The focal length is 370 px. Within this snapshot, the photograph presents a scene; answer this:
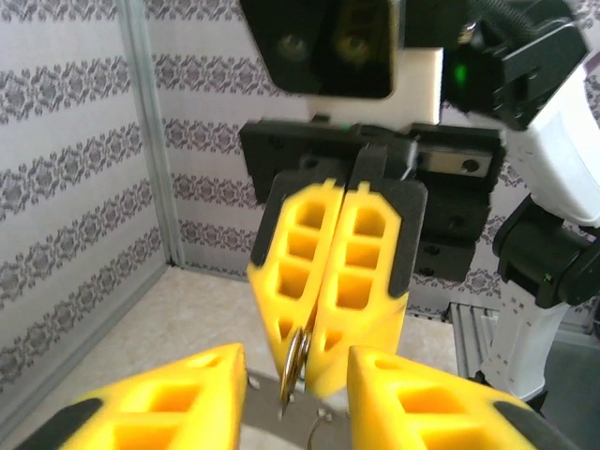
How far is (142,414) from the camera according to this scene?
0.200ft

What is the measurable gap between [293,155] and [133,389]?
106 mm

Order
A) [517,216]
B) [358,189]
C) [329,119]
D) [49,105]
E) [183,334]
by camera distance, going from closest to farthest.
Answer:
[358,189]
[329,119]
[517,216]
[49,105]
[183,334]

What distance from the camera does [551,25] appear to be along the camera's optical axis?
7.76 inches

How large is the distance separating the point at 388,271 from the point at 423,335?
0.743 metres

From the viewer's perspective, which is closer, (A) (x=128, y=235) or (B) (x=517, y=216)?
(B) (x=517, y=216)

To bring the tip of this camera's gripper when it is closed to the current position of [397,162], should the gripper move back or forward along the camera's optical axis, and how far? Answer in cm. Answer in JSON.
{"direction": "forward", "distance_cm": 3.3}

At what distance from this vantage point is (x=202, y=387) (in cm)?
7.0

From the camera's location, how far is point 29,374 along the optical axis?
0.656 metres

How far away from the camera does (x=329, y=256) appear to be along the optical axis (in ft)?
0.387

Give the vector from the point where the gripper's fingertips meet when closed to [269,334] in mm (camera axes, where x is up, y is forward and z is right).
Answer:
(2, 18, -8)

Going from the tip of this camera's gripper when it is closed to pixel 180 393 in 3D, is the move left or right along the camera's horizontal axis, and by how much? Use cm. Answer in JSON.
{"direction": "left", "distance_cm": 2.3}

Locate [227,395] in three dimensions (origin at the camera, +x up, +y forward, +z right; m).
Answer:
(-0.035, 0.077, -0.014)

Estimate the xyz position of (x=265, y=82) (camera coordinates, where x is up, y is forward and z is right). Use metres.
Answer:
(0.293, 0.743, -0.056)

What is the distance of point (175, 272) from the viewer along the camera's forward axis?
958mm

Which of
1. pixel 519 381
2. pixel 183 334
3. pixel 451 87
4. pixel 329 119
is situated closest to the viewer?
pixel 329 119

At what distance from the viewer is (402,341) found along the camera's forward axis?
2.505 ft

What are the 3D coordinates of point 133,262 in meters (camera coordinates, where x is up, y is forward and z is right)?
(-0.083, 0.893, -0.389)

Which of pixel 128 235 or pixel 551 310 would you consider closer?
pixel 551 310

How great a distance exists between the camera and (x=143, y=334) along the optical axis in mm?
773

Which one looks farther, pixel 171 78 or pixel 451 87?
pixel 171 78

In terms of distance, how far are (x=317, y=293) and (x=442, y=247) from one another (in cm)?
7.3

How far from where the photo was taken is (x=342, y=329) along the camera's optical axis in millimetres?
107

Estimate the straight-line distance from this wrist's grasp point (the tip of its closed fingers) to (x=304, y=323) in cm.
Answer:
1.8

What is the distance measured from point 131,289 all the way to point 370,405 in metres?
0.923

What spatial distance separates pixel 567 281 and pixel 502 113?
0.226 m

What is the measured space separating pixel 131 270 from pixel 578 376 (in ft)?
3.186
